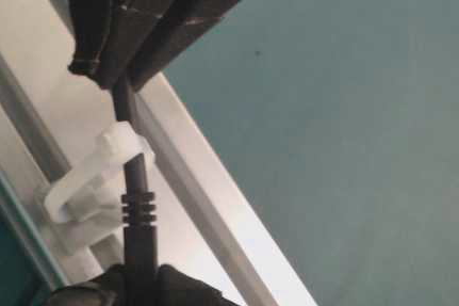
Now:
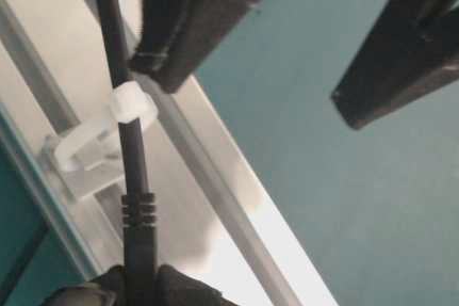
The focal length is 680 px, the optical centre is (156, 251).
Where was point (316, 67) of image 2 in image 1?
[319, 111]
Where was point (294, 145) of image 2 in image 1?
[298, 191]
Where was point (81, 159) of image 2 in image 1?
[74, 209]
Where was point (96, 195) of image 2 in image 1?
[91, 247]
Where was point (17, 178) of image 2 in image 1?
[9, 231]
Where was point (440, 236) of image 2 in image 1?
[456, 282]
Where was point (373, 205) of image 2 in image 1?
[384, 251]
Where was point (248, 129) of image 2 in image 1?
[250, 175]
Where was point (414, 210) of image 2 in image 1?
[427, 256]
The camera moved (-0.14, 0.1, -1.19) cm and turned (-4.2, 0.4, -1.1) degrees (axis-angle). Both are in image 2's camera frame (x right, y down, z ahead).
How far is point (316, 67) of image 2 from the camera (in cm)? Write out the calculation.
Match in image 1: (319, 111)
Lens distortion: small
Corrected for the turn = (319, 111) rotated by (4.2, -0.4, 1.1) degrees = (320, 62)
Disparity in y = 62 - 67 = -5 px, too small to triangulate
Depth by eye ≈ 25.1 cm
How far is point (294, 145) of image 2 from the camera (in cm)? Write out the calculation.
Match in image 1: (298, 191)
Lens distortion: small
Corrected for the turn = (298, 191) rotated by (4.2, -0.4, 1.1) degrees = (296, 143)
Disparity in x = 296 - 294 = 2 px, too small to triangulate
Depth by eye ≈ 24.2 cm
